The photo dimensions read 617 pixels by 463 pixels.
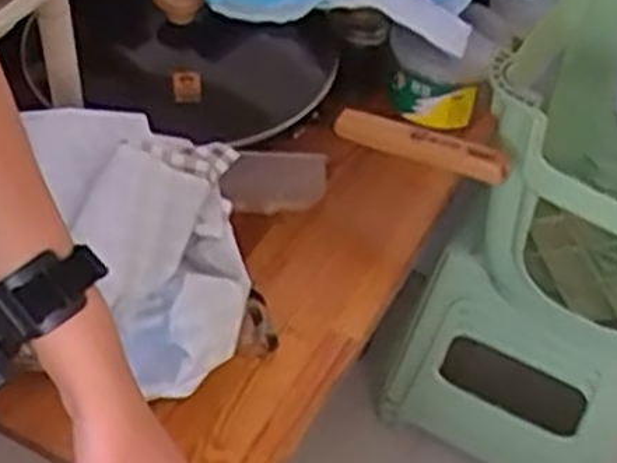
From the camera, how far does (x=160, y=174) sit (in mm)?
799

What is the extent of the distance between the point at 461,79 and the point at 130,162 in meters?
0.42

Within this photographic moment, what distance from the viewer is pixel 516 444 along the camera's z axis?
51.33 inches

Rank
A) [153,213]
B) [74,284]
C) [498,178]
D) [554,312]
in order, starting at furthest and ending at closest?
[554,312], [498,178], [153,213], [74,284]

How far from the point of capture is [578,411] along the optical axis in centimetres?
122.6

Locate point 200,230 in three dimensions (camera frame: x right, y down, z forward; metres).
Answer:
(-0.090, -0.001, 0.830)

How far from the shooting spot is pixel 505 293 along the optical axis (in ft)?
3.69

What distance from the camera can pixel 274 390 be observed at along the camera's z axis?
2.897 ft

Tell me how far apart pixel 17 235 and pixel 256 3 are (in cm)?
56.2

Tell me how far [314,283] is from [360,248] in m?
0.07

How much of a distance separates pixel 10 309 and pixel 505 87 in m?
0.54

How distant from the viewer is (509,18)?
45.21 inches

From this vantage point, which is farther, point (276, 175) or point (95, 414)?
point (276, 175)

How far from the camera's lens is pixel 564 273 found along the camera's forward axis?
1.16 m

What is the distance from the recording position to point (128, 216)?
806 mm

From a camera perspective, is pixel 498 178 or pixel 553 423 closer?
pixel 498 178

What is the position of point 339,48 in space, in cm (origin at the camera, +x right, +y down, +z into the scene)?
(3.2, -19.2, 105.0)

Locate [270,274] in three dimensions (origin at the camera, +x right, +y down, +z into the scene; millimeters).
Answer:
(-36, 42, 961)

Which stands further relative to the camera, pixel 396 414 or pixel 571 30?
pixel 396 414

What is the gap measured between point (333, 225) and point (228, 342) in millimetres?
241

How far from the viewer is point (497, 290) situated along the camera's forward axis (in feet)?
3.72

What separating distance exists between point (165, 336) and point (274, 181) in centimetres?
24.6

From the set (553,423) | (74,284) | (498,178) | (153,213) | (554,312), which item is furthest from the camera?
(553,423)
